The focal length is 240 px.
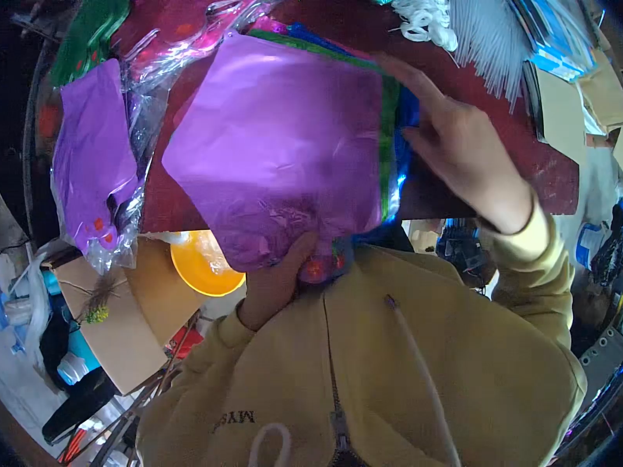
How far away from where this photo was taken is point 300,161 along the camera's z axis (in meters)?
0.220

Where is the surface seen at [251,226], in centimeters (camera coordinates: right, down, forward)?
(-5.9, -0.7, 23.1)

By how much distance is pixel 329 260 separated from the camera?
23.8 centimetres

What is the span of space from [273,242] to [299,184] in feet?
0.204

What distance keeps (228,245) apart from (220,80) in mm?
170

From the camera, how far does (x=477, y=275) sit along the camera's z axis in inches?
21.66

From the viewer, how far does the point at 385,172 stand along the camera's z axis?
0.216 metres

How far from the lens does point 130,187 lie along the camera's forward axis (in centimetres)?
21.9

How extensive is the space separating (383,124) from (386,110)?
0.051ft

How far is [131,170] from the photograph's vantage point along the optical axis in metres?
0.212

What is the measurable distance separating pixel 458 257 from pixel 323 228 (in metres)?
0.560

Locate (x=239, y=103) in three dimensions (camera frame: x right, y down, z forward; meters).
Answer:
(-0.070, -0.126, 0.200)

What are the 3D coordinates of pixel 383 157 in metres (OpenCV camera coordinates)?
(0.069, -0.073, 0.212)

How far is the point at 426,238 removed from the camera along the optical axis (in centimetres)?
58.7

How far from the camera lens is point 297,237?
0.232 metres

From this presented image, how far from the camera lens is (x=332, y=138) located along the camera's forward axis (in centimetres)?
21.2
